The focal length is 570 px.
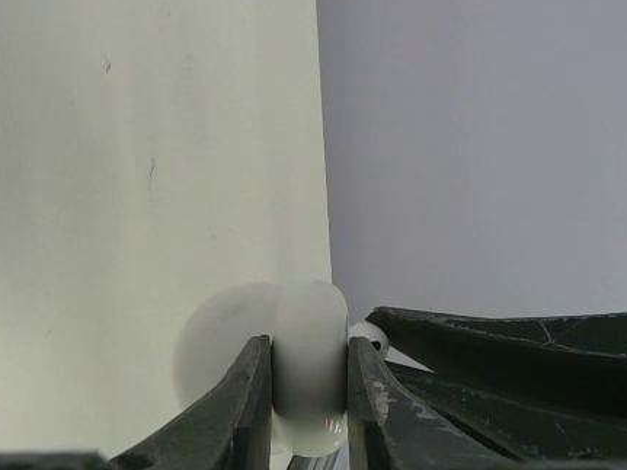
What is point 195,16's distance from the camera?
13.82 inches

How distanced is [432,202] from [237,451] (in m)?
0.639

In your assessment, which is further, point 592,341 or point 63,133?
point 63,133

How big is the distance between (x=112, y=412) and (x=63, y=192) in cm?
10.8

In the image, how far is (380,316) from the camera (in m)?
0.181

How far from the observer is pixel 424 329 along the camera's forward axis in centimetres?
16.9

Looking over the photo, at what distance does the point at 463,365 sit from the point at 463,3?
558 mm

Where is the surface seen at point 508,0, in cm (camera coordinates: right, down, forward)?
(20.8, -24.9, 61.6)

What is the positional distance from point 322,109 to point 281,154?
5.90 inches

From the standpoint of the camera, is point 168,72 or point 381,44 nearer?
point 168,72

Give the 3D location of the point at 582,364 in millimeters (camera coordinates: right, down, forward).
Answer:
(67, 32, 139)

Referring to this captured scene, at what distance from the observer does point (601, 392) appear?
0.138 meters

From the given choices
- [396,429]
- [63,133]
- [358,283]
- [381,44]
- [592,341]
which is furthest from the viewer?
[358,283]

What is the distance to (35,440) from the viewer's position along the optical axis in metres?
0.221

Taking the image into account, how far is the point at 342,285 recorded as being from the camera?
0.756 meters

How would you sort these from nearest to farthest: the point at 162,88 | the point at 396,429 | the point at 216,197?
the point at 396,429, the point at 162,88, the point at 216,197

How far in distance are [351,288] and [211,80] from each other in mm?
434

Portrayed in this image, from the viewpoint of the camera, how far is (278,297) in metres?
0.159

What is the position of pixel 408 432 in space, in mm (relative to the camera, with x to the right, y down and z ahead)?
(14, 30, 83)

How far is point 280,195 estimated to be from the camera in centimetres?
50.4

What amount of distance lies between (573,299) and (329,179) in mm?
333

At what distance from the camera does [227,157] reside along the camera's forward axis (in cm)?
39.6

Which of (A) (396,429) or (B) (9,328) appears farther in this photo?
(B) (9,328)
